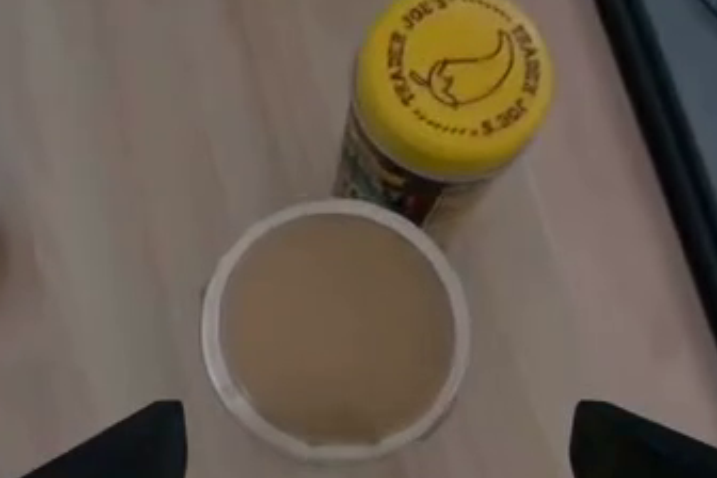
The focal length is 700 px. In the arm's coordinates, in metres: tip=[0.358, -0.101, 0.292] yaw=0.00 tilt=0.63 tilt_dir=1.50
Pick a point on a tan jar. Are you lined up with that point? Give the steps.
Tan jar: pixel (333, 329)
Where the gripper would land, going straight down: (354, 446)
Offset right in the image ≈ -0.004 m
Offset up in the image ≈ 0.026 m
Image right, in the arm's axes = (cos(yaw), sin(yaw)) = (cos(0.00), sin(0.00)) = (1.000, 0.000)
Image up, in the arm's axes = (-sin(yaw), cos(yaw)) = (0.000, 1.000)
Move = offset right · image right + offset up · image up = -0.004 · (1.000, 0.000) + 0.026 · (0.000, 1.000) = (-0.004, 0.026) m
Goal = tip + move = (0.358, -0.101) + (-0.004, 0.026) = (0.354, -0.075) m
Length of the move = √((-0.004)² + 0.026²) = 0.026 m
Lined up (within 0.02 m)? 0.026 ≥ 0.02, so no
